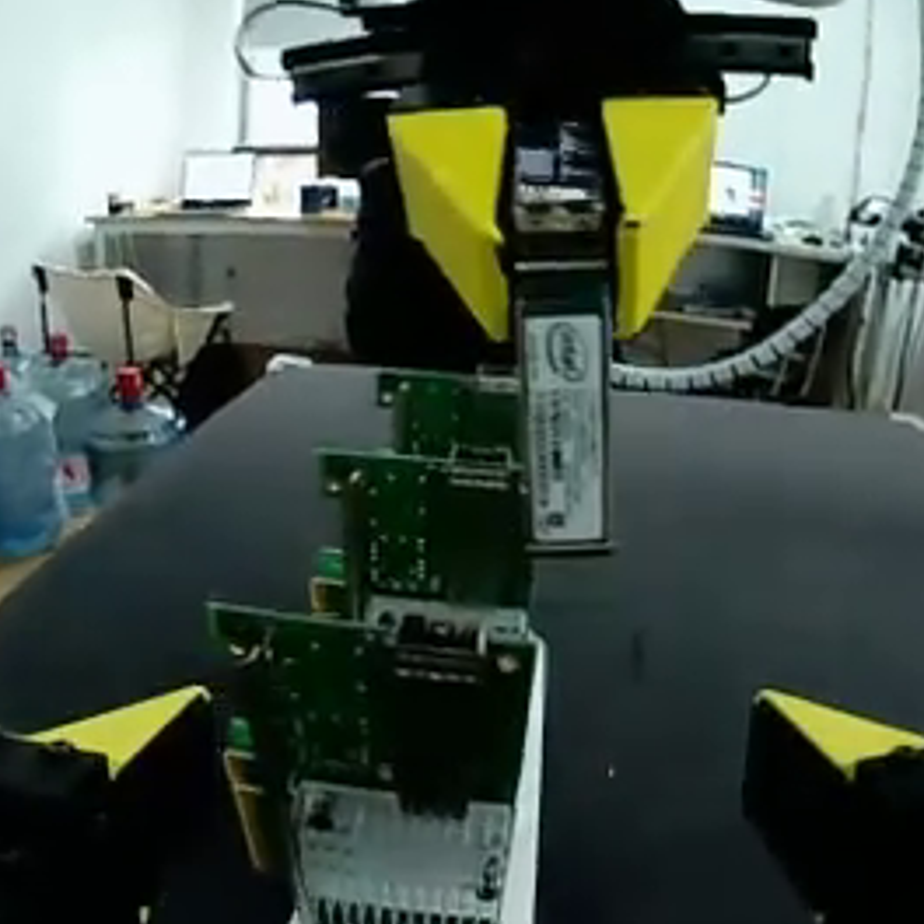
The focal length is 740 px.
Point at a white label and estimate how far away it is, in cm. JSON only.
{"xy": [565, 348], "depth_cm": 10.8}
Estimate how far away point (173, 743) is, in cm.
8.9
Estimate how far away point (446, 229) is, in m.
0.13
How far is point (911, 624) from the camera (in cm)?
37.5
